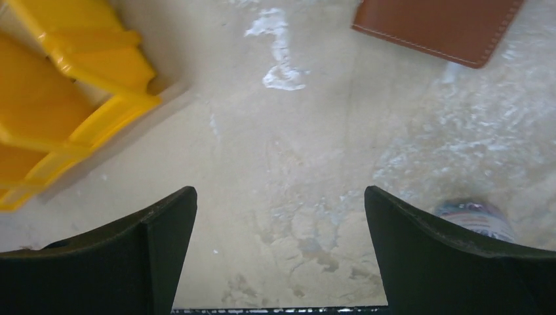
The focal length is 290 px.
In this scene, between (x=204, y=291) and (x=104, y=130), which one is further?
(x=204, y=291)

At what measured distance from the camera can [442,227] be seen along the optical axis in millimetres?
89

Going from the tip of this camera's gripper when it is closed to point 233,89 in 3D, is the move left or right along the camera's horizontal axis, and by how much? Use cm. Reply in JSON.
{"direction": "left", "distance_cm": 4.0}

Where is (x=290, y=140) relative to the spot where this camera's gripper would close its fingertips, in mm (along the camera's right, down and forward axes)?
(8, -34, 88)

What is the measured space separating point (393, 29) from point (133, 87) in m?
0.193

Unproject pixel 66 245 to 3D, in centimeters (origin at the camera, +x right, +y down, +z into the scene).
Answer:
(-5.7, 2.2, 7.4)

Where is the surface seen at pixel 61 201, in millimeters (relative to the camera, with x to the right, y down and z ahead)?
(-322, 57, 408)

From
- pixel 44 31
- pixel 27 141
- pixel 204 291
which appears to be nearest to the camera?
pixel 44 31

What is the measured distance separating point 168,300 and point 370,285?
22.4 centimetres

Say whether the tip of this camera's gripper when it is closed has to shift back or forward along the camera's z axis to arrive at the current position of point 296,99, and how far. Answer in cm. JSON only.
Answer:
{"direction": "forward", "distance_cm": 7.0}

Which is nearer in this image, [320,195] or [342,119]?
[342,119]

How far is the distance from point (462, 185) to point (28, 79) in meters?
0.378

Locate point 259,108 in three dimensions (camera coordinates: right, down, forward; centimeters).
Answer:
(-1.9, -4.4, 23.4)

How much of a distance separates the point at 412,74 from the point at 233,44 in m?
0.131

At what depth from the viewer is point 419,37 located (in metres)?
0.160

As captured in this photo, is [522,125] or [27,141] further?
[27,141]

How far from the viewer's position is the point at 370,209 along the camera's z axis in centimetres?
14.3

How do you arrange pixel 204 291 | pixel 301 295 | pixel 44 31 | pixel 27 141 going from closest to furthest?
pixel 44 31 → pixel 27 141 → pixel 301 295 → pixel 204 291

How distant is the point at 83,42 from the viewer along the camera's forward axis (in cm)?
19.2

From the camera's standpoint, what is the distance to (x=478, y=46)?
0.152 meters

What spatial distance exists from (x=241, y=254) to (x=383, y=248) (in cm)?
23.3

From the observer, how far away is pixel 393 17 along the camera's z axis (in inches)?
6.33

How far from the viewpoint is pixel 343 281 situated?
0.958ft

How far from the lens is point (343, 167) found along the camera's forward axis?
0.232m

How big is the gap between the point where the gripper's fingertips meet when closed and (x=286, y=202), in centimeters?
12.2

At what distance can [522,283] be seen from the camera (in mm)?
52

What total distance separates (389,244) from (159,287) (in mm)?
91
